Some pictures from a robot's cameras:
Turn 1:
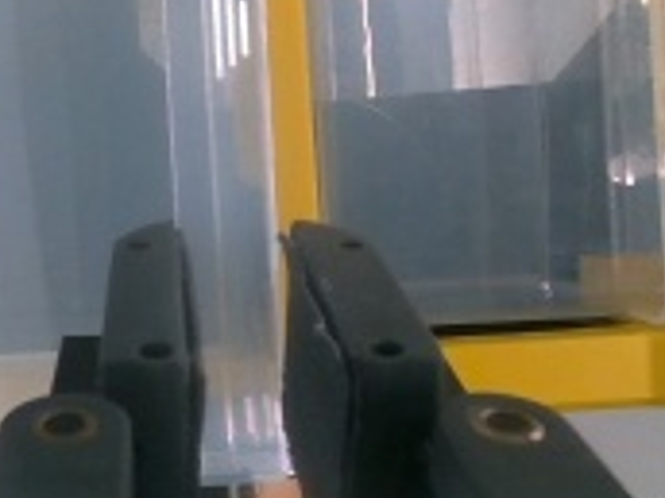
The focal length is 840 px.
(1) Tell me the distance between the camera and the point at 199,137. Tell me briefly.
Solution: 8.7 cm, roughly.
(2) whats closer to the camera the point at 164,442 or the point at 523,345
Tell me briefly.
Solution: The point at 164,442, it seems.
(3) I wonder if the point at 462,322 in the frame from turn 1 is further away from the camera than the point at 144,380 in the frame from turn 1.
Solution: Yes.
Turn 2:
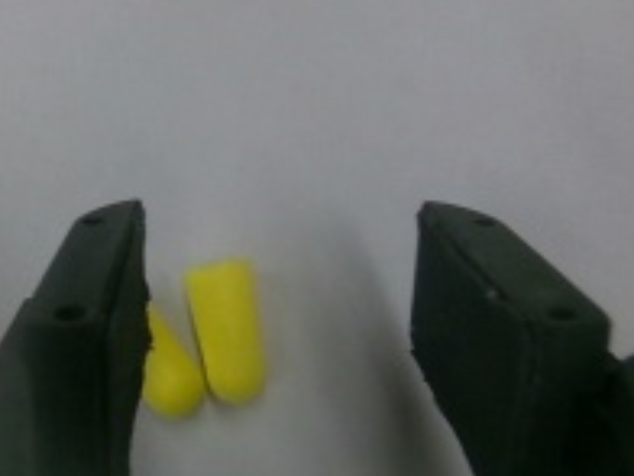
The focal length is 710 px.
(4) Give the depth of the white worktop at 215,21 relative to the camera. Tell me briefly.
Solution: 14.9 cm, roughly.
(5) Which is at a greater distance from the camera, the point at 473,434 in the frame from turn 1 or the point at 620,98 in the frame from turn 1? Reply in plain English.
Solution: The point at 620,98 in the frame from turn 1, I'd say.
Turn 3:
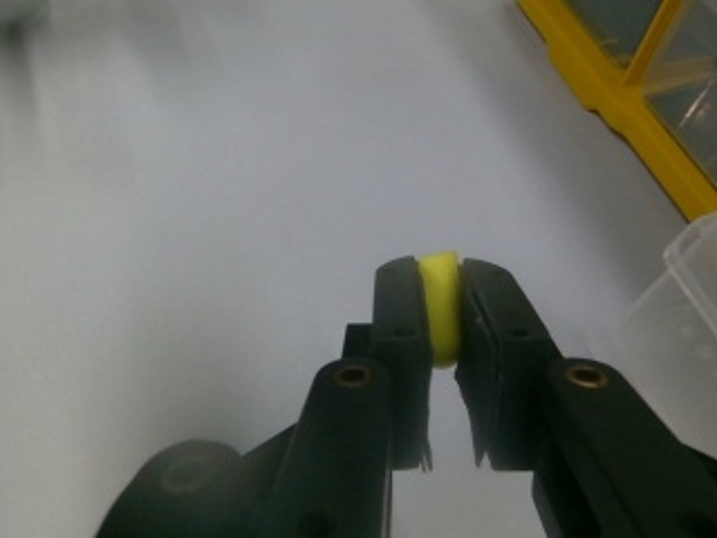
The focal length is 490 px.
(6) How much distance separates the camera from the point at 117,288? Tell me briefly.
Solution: Close to 24.8 cm.
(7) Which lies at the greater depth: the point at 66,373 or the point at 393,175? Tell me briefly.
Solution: Probably the point at 393,175.
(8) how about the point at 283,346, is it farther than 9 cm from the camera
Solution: Yes.
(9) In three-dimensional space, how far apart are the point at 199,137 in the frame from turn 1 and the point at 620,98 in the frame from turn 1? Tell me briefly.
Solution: ~14.7 cm
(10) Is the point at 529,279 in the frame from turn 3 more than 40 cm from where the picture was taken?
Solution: No.
